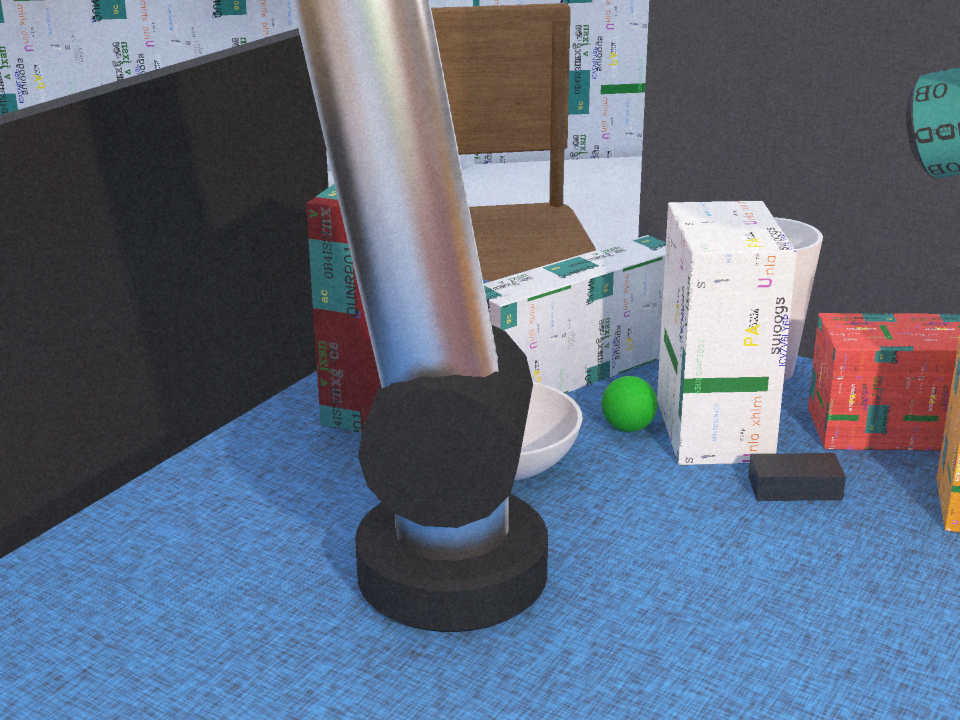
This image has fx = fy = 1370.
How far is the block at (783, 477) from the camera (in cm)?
87.6
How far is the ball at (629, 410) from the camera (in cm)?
97.1
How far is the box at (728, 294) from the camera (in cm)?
94.6
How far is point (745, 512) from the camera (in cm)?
88.5
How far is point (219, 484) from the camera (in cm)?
92.0
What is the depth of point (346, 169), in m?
0.688
